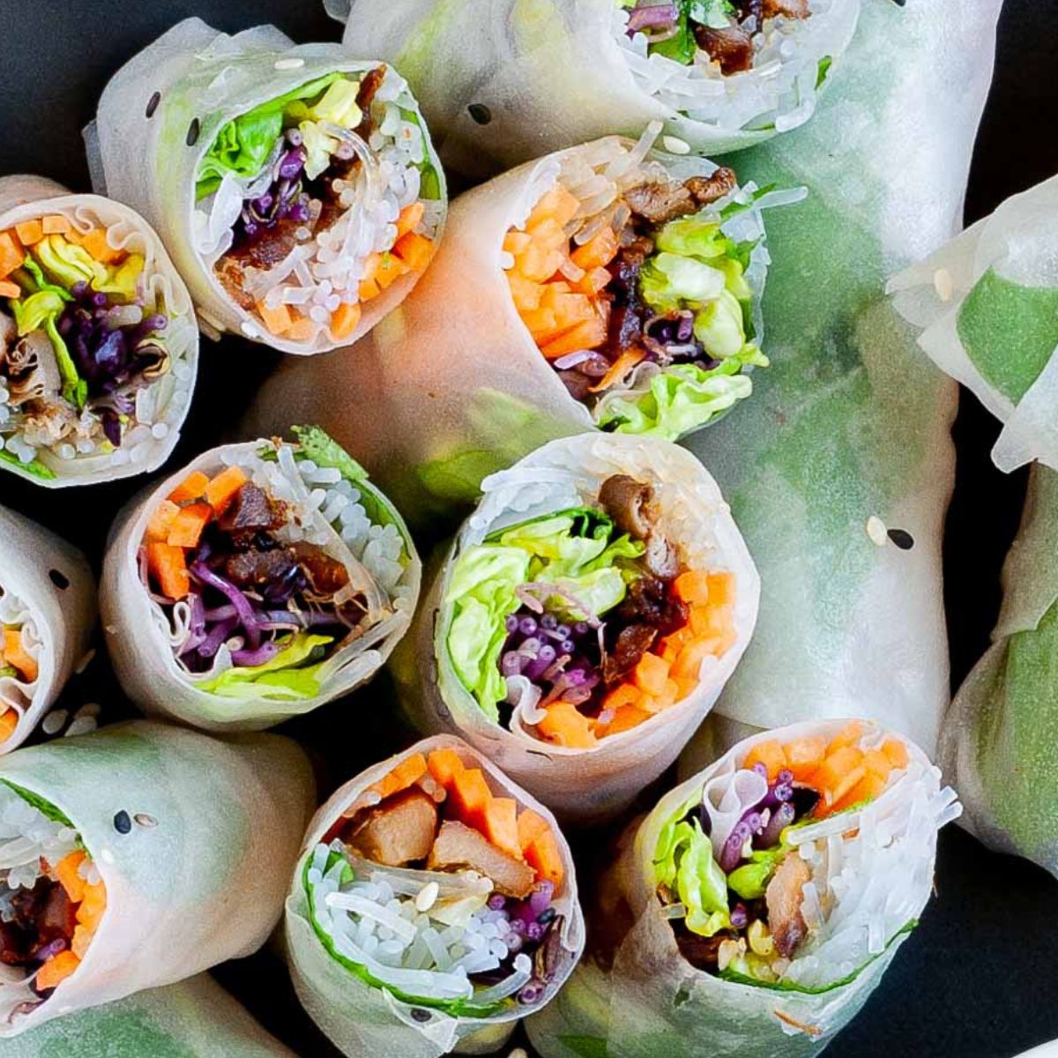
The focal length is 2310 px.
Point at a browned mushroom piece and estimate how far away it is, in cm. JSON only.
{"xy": [787, 904], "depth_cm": 31.3}
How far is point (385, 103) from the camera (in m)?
0.319
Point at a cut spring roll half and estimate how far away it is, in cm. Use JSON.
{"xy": [585, 618], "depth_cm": 31.2}
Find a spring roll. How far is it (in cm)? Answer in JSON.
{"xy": [555, 321], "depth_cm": 32.5}
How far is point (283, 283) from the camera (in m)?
0.319
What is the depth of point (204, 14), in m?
0.373
